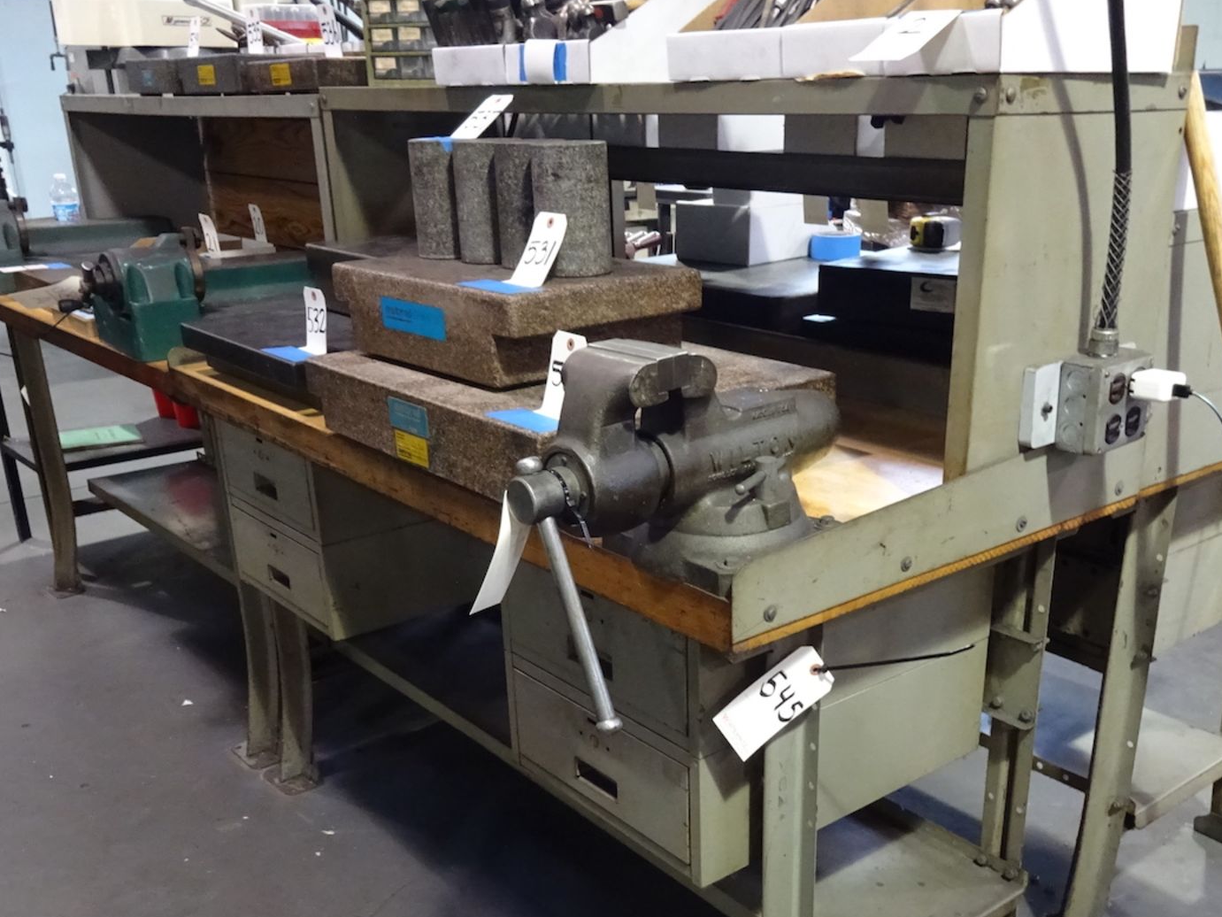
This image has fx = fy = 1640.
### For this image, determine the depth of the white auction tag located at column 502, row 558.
Around 162 cm.

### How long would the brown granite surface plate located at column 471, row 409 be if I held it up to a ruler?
60 cm end to end.

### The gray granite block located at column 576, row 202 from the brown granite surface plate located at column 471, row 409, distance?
I'd say 32 cm.

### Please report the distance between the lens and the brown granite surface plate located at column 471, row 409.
About 189 cm from the camera.

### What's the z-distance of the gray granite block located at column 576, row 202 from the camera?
201 cm, roughly.

